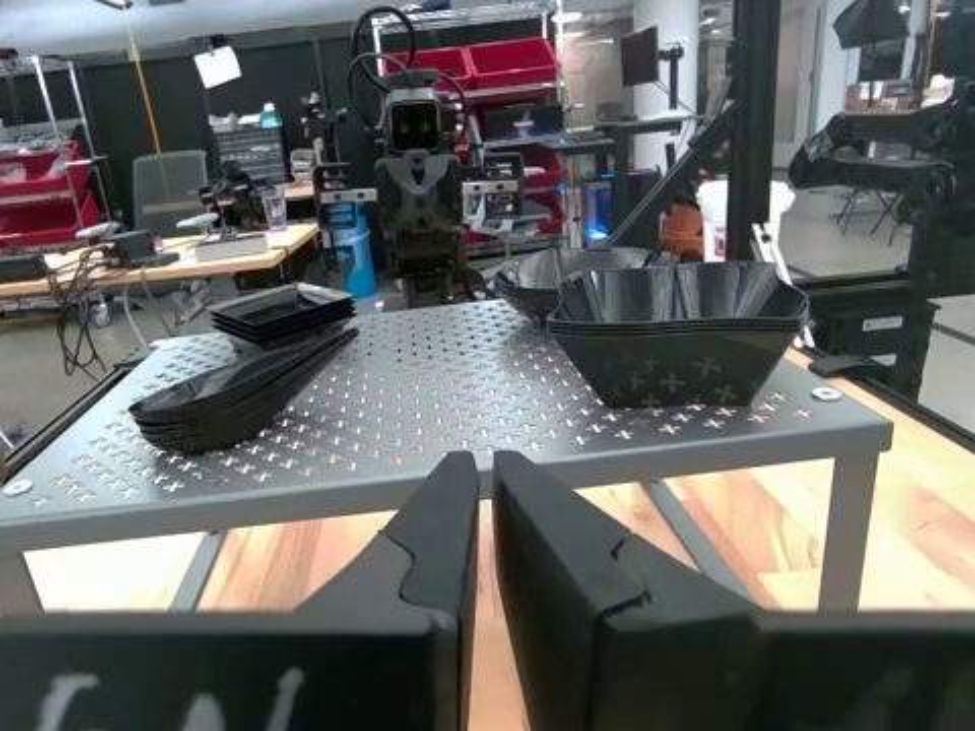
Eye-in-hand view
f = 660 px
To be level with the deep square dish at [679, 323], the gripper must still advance 12.0 cm.
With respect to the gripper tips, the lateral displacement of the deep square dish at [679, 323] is 7.5 cm to the right.
